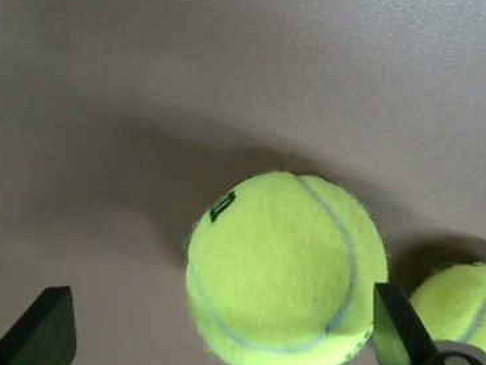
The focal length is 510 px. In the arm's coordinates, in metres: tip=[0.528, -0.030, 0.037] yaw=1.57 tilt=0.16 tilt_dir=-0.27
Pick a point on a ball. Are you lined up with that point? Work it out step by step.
Ball: at (286, 254)
Spot straight below the gripper: (225, 305)
Error right in the image ≈ 0.020 m
Error up in the image ≈ 0.030 m
Image right, in the arm's axes = (cos(yaw), sin(yaw)) = (cos(1.57), sin(1.57)) = (0.001, 1.000)
Image up, in the arm's axes = (-sin(yaw), cos(yaw)) = (-1.000, 0.001)
Move = error right × image right + error up × image up = 0.020 × (0.001, 1.000) + 0.030 × (-1.000, 0.001) = (-0.030, 0.020) m
Goal = tip + move = (0.528, -0.030) + (-0.030, 0.020) = (0.498, -0.010) m
Distance to move = √((-0.030)² + 0.020²) = 0.036 m
Lined up (within 0.02 m)? 0.036 ≥ 0.02, so no
